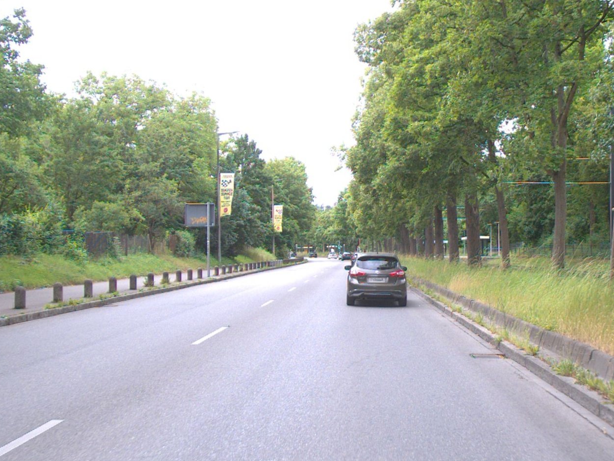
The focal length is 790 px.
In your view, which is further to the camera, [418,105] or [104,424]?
[418,105]

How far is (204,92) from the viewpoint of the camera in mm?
75232

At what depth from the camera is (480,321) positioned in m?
15.9

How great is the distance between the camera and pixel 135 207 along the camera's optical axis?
52.2 metres

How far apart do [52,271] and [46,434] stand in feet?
87.4

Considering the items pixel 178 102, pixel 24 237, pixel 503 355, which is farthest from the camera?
pixel 178 102

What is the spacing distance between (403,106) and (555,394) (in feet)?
66.7

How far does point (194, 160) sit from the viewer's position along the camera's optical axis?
208 ft

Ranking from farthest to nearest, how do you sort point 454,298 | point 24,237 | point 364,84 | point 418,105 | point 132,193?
point 132,193 → point 364,84 → point 24,237 → point 418,105 → point 454,298

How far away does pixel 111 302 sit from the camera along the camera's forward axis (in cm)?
2498

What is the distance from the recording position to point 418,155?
30615 millimetres

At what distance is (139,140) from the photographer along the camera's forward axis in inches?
2692

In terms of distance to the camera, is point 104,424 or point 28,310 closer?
point 104,424

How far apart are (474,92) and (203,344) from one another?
46.8ft

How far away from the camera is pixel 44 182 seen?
4748 centimetres

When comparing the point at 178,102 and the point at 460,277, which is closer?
the point at 460,277

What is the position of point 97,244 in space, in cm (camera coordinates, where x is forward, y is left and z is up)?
(4133, 1062, -68)

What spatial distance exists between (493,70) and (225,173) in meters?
53.5

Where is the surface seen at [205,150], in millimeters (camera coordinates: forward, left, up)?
(69058, 8667, 6473)

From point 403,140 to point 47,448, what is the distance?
23898mm

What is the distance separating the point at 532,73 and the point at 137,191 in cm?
4581

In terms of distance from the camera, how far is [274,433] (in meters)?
6.70

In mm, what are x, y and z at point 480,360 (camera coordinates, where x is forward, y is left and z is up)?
(11145, -2489, -1774)
